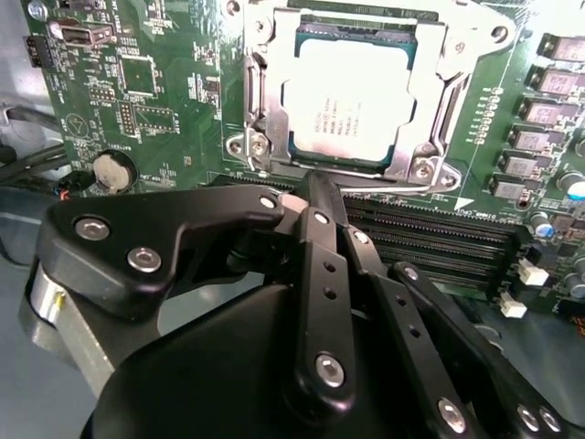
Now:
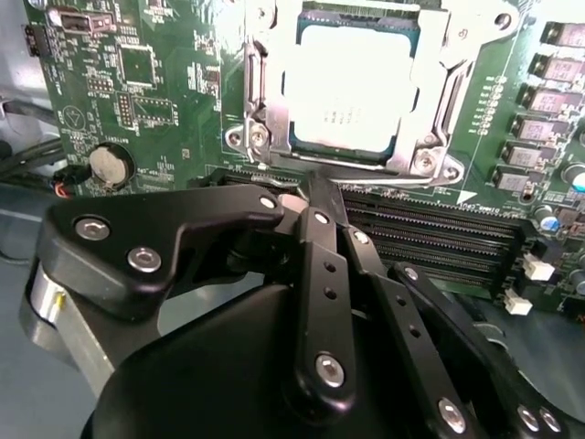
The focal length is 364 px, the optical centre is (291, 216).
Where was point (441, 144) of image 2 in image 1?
[438, 153]
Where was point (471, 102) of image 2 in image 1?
[468, 113]
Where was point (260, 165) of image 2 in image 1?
[260, 173]
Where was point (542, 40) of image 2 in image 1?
[538, 53]
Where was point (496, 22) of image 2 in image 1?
[493, 35]
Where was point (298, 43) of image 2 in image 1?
[297, 56]
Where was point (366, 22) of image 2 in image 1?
[364, 34]
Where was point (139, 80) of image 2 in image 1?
[140, 90]
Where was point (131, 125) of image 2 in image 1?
[133, 133]
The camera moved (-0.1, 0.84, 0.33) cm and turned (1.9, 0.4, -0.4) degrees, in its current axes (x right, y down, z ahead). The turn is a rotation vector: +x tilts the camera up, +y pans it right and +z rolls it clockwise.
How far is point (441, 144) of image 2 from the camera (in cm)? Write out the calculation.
Match in image 1: (438, 153)
Lens distortion: small
Without the rotation = (438, 153) rotated by (-1.9, -0.4, 0.4) degrees = (435, 167)
Parallax in y = 167 - 144 = 23 px
Pixels from centre = 167 - 216 = -49 px
Depth = (focal length * move down - pixels from centre * move ahead) / parallax = (364 * 0.84 - (-49) * 0.33) / 23 = (305.76 - (-16.17)) / 23 = 321.93 / 23 = 14.0 cm
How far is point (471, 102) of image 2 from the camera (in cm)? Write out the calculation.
Match in image 1: (468, 113)
Lens distortion: small
Without the rotation = (468, 113) rotated by (-1.9, -0.4, 0.4) degrees = (464, 127)
Parallax in y = 127 - 102 = 25 px
Pixels from centre = 127 - 216 = -89 px
Depth = (focal length * move down - pixels from centre * move ahead) / parallax = (364 * 0.84 - (-89) * 0.33) / 25 = (305.76 - (-29.37)) / 25 = 335.13 / 25 = 13.4 cm
